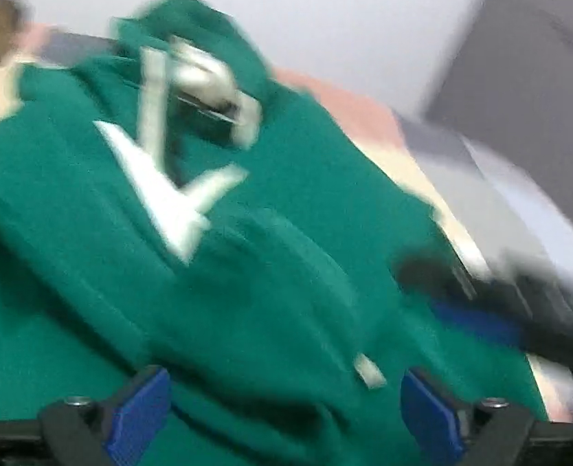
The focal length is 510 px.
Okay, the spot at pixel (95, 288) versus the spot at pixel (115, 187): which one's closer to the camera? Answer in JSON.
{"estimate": "spot at pixel (95, 288)"}
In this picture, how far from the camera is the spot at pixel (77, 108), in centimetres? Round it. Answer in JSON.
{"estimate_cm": 37}
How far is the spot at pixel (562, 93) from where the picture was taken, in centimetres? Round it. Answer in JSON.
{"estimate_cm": 133}
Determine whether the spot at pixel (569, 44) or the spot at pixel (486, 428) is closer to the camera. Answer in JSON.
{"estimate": "spot at pixel (486, 428)"}
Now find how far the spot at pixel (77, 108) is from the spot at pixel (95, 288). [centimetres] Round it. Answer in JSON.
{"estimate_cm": 17}
